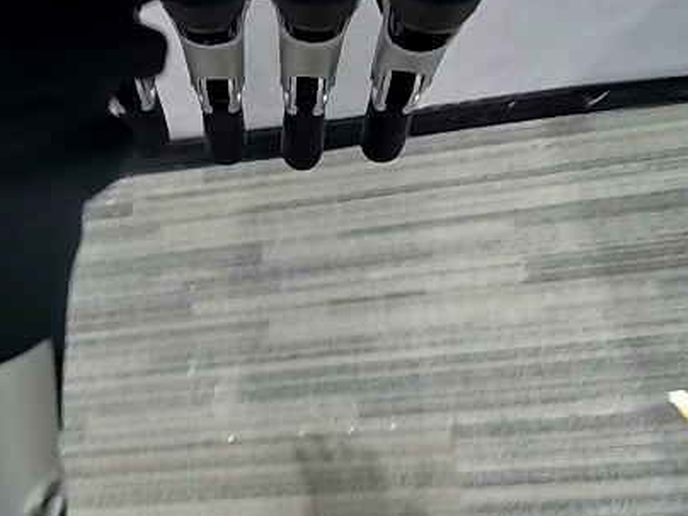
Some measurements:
Q1. How far off is point (142,232) from whoever took this picture?
A. 0.71 m
B. 0.43 m
C. 0.26 m
D. 1.18 m
A1. A.

Q2. How far off is point (181,389) from whoever took this picture?
A. 0.17 m
B. 0.33 m
C. 0.62 m
A2. C.

Q3. How far off is point (184,223) from whoever took this picture?
A. 0.72 m
B. 2.82 m
C. 1.79 m
D. 1.13 m
A3. A.

Q4. How far off is point (41,401) from whoever took this picture?
A. 0.05 m
B. 0.07 m
C. 0.03 m
D. 0.11 m
A4. B.

Q5. How far off is point (651,150) from whoever took this picture?
A. 0.73 m
B. 1.45 m
C. 0.37 m
A5. A.

